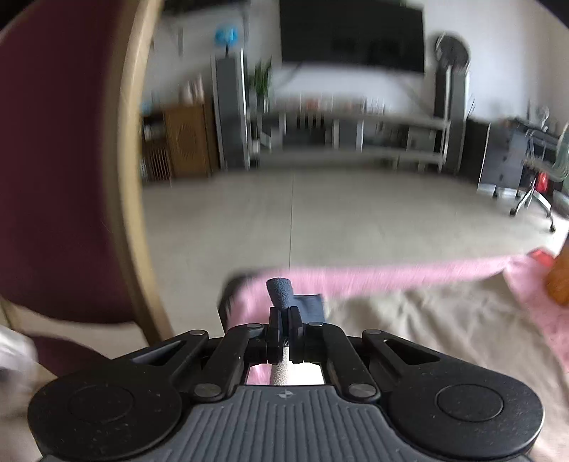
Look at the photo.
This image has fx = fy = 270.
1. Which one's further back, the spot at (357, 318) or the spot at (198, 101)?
The spot at (198, 101) is farther.
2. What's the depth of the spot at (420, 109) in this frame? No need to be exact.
Looks like 1.8 m.
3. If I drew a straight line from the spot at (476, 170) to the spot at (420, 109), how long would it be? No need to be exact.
It's about 0.7 m.
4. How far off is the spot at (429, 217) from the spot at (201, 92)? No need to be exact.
About 1.8 m.
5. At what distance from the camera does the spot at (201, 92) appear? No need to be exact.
That's 1.6 m.
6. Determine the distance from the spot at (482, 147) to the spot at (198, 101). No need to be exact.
My estimate is 2.2 m.
